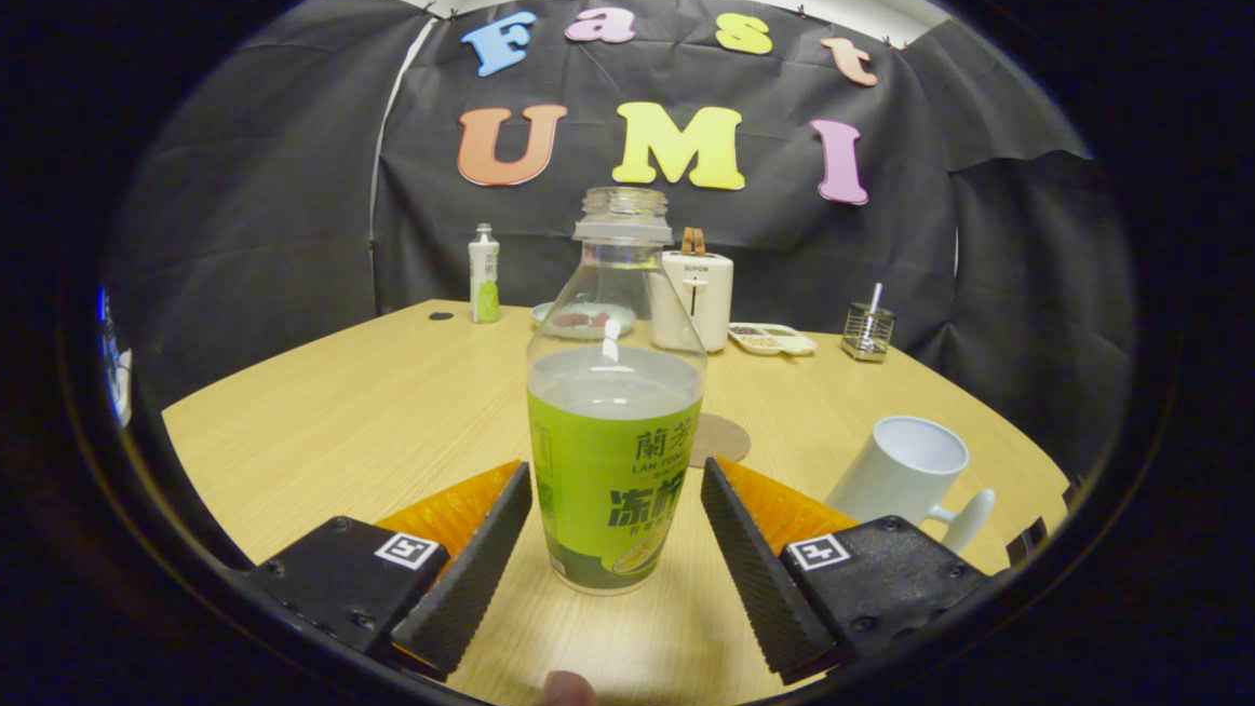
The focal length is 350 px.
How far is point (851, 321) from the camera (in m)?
0.586
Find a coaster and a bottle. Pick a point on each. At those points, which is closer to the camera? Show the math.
Coaster: pixel (722, 438), depth ≈ 29.8 cm
Bottle: pixel (616, 382), depth ≈ 10.4 cm
Depths: 10.4 < 29.8
Closer to the camera: bottle
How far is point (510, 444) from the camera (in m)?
0.273
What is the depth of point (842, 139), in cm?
68.8
